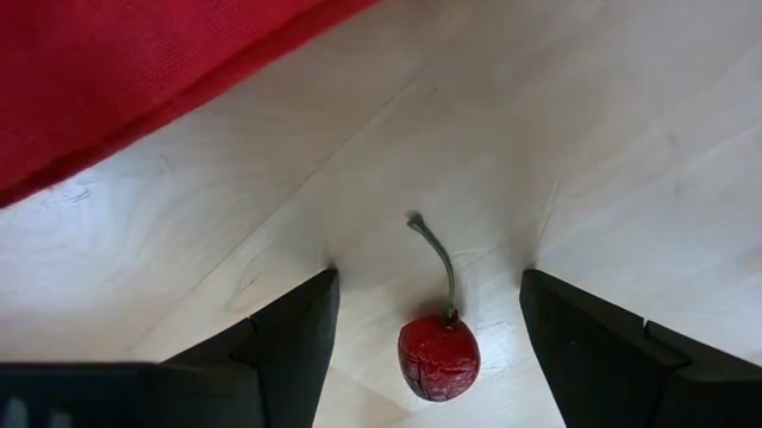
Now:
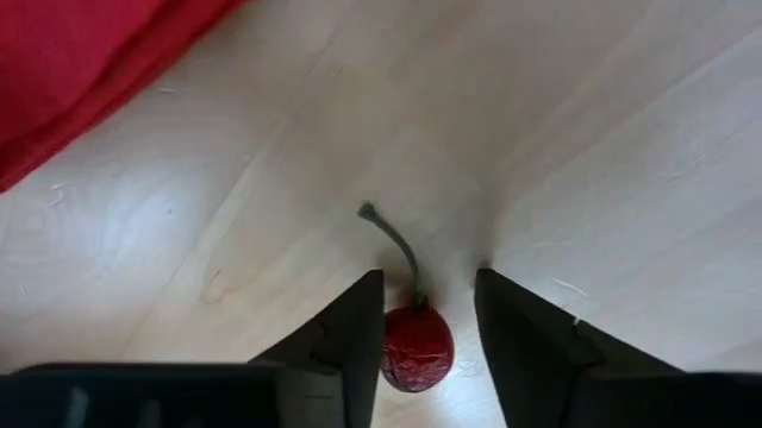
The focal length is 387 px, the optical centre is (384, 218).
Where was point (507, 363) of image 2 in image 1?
on the gripper
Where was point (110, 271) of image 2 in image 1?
[126, 274]
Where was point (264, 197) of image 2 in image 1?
[319, 209]
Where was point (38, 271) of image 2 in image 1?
[40, 271]
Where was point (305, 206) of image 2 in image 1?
[360, 220]
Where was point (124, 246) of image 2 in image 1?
[150, 250]
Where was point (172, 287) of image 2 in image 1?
[194, 292]
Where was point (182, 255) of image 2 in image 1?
[214, 261]
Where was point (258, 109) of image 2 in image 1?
[334, 123]
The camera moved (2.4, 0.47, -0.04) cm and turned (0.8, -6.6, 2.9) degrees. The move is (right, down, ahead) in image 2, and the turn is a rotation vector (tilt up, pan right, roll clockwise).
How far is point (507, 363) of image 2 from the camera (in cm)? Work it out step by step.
Same point in image 1: it moves with the camera, so can't triangulate
Estimated depth ≈ 6.7 cm
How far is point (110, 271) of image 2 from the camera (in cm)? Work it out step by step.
Same point in image 1: (126, 274)
Lens distortion: small
With the camera's turn undone = (126, 274) rotated by (-0.8, 6.6, -2.9) degrees = (189, 287)
Parallax in x = 189 - 110 = 79 px
Pixels from centre = 189 - 384 = -195 px
Depth = (focal length · move right - pixels from centre · move ahead) / parallax = (387 · 2.4 - (-195) · (-0.04)) / 79 = (928.8 - 7.8) / 79 = 921 / 79 = 11.7 cm
